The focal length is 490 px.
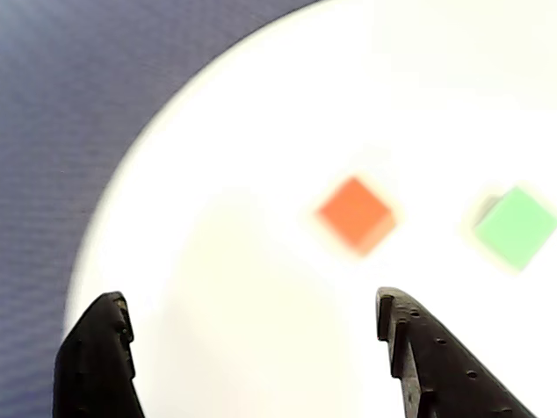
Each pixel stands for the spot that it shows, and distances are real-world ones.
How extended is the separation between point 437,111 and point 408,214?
4.6cm

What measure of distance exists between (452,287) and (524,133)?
7.1cm

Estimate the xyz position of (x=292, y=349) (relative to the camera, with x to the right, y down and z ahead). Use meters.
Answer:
(0.005, 0.053, 0.177)

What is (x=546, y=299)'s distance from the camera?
0.503 feet

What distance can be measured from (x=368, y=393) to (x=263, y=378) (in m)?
0.041

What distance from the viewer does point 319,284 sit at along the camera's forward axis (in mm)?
182

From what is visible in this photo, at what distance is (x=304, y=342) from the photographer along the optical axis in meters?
0.176

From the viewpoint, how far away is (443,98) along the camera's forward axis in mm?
188

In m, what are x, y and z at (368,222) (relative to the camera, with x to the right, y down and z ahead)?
(0.034, 0.005, 0.183)

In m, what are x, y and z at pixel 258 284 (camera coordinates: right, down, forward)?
(-0.008, 0.029, 0.188)

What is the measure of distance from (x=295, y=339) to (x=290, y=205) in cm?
5.4

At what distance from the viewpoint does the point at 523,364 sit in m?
0.149

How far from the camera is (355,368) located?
0.551ft

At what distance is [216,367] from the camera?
0.182m

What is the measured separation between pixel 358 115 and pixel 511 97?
0.068 metres

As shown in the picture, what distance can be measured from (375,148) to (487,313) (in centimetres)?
8.0

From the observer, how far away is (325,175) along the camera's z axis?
193 mm

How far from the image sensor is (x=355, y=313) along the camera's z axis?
174 millimetres
